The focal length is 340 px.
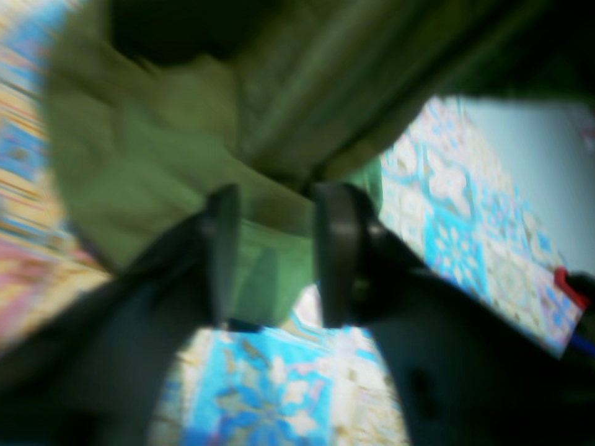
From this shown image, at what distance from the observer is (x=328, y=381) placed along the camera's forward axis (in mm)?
225

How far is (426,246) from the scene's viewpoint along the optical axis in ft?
1.067

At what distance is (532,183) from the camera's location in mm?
498

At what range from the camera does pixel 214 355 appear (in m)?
0.197

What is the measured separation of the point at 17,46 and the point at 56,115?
0.199ft

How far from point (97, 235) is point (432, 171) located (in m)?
0.331

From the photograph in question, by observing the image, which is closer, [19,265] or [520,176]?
[19,265]

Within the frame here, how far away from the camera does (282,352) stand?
0.216 metres

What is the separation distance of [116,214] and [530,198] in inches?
20.35

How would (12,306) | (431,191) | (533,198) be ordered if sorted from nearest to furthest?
(12,306), (431,191), (533,198)

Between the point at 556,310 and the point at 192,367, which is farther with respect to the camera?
the point at 556,310

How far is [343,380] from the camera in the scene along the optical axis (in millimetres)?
230

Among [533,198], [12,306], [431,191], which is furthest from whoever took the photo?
[533,198]

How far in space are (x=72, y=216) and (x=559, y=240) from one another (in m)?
0.570

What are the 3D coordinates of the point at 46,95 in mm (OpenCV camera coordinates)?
(-152, -78, 199)

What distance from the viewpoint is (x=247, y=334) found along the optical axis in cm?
20.9

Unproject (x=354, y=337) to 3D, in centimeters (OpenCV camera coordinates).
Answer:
(4.1, 8.4, 24.5)

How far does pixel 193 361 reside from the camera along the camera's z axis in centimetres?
19.1

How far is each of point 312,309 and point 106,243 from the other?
0.135m

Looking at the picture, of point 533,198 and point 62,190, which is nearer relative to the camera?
point 62,190

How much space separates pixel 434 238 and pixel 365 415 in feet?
0.592

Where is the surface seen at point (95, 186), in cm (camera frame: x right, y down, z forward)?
(-11.4, -2.0, 18.6)

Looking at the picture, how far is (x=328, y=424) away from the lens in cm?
21.5
